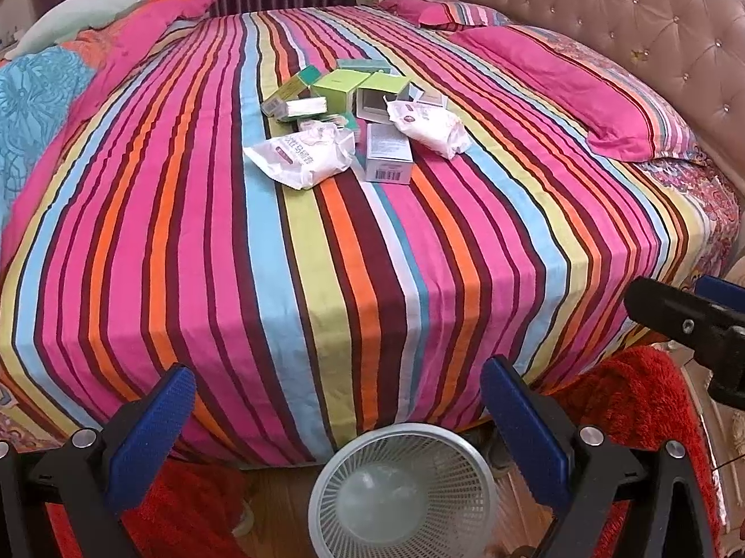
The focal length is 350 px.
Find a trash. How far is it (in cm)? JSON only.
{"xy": [307, 157], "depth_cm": 33.1}
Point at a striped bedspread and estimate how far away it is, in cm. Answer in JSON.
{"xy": [345, 307], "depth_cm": 27.6}
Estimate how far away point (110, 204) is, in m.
0.341
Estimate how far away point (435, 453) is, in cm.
46.6
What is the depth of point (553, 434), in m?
0.066
